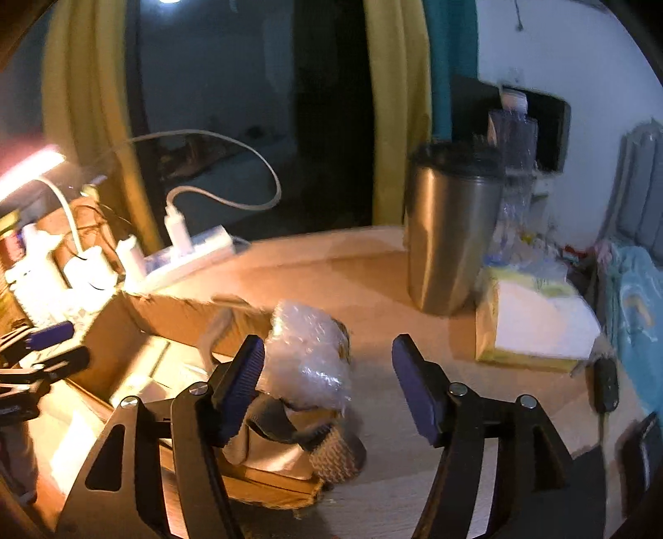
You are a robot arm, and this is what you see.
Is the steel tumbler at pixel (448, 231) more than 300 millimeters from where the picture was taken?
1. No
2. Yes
1.
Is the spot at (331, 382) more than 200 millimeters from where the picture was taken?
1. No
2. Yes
1.
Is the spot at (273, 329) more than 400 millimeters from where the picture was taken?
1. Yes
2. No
2.
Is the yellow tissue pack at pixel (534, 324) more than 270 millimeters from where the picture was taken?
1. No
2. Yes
1.
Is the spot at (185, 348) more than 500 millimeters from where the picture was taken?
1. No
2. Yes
1.
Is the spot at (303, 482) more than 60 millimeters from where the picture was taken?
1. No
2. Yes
2.
